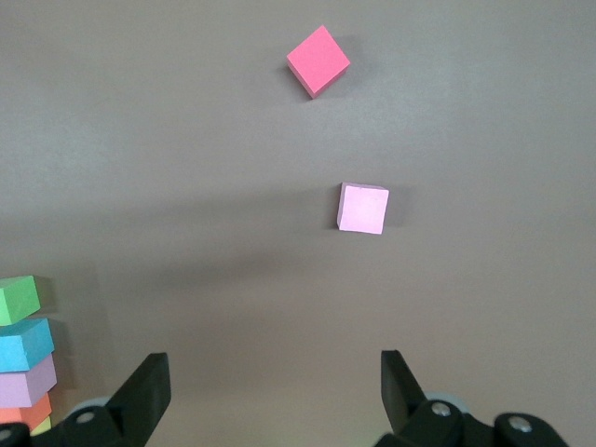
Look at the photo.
Q1. I need the pink block at (318, 60) at the green block at (20, 300). Do I move it left or right in the picture?
A1. left

Q2. Horizontally in the photo, is the path from the light blue block at (25, 340) to the pink block at (318, 60) to the right or to the left?
A2. right

Q3. in the photo, does the pink block at (318, 60) have to go down or up to get to the light blue block at (25, 340)?
A3. down

Q4. With an aperture of 9 cm, is the gripper too narrow for the pink block at (318, 60)?
A4. no

Q5. Relative to the photo, should the pink block at (318, 60) be pushed down or up so it arrives at the green block at (20, 300)?
A5. down

